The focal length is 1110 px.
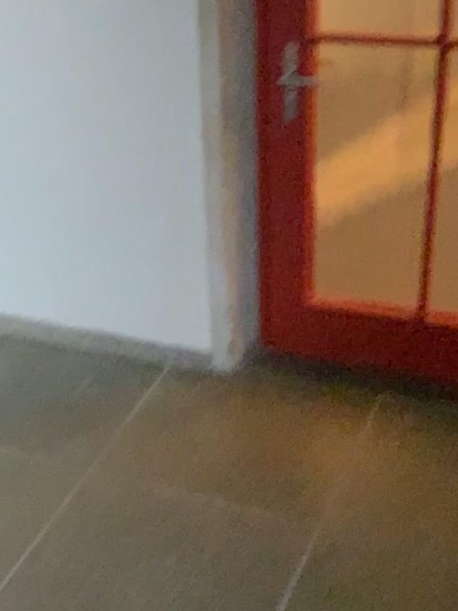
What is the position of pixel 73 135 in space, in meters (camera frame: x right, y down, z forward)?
(-0.50, -0.55, 3.58)

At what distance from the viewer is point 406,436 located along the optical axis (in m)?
3.44

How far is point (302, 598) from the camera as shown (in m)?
2.86

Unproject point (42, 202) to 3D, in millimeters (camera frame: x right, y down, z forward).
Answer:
(-636, -351, 3758)

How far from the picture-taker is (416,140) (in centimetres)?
338

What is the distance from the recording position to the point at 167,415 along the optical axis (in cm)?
355

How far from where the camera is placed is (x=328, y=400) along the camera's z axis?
363 centimetres

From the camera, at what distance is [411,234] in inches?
140

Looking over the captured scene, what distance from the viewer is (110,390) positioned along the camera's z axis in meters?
3.68

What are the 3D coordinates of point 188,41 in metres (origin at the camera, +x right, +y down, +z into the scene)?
(-0.12, -0.77, 3.28)

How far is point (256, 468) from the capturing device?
3317 millimetres

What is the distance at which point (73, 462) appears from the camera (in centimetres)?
336
